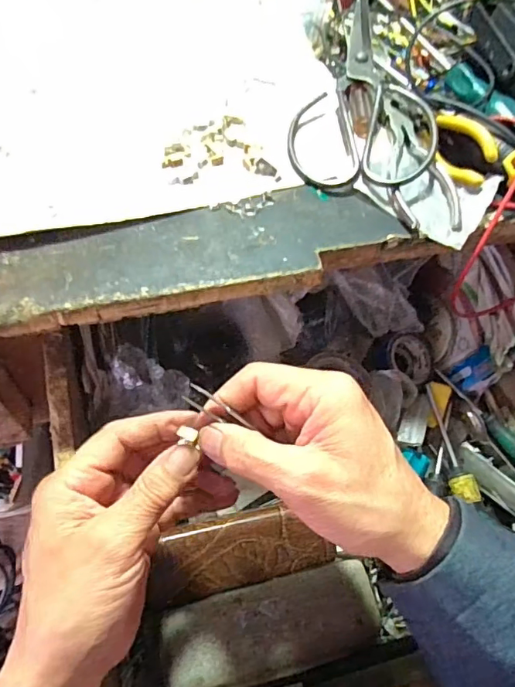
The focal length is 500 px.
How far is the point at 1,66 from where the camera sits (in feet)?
1.286

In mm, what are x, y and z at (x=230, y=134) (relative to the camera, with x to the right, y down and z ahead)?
(-19, -152, 363)

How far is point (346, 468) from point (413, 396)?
0.212m

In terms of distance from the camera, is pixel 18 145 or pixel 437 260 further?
pixel 437 260

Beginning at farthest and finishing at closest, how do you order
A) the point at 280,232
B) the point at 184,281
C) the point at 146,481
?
the point at 280,232
the point at 184,281
the point at 146,481

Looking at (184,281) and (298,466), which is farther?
(184,281)

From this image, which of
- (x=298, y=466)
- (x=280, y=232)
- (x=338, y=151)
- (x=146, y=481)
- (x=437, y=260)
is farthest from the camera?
(x=437, y=260)

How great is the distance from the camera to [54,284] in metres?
0.286

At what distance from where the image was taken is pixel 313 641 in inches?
13.41

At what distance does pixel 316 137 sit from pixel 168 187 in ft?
0.397

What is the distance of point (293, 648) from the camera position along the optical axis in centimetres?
33.6

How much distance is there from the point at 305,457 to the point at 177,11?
0.385 m

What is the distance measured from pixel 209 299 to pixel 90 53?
254mm

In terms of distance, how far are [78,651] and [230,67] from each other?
0.407 meters

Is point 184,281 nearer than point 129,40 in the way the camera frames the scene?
Yes

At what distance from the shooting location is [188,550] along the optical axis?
0.359 meters

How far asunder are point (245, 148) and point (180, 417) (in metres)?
0.199

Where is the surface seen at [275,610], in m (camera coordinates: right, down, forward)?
(0.012, 0.184, 0.346)

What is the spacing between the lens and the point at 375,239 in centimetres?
32.9

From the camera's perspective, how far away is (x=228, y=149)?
356 millimetres

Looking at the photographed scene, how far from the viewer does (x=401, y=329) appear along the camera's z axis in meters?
0.442

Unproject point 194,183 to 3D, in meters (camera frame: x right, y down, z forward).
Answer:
(-0.043, -0.108, 0.339)

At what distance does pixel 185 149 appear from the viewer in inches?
13.94
